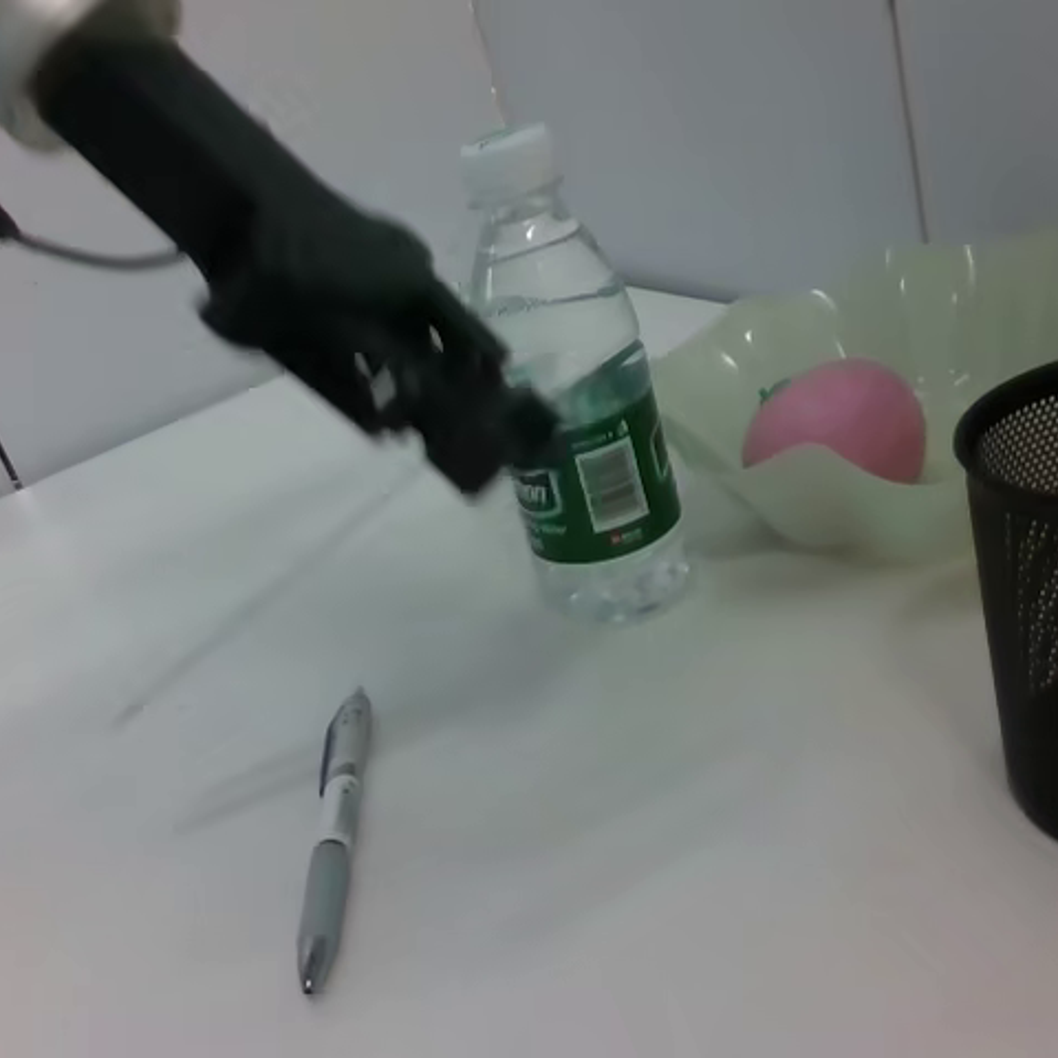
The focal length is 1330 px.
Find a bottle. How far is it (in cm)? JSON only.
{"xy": [600, 505], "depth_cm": 46.4}
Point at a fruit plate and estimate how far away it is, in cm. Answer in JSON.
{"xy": [957, 318], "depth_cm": 57.8}
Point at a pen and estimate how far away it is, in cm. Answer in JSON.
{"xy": [351, 732], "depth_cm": 47.0}
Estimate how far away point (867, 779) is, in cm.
38.6
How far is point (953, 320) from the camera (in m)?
0.578
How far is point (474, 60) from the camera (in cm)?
93.1
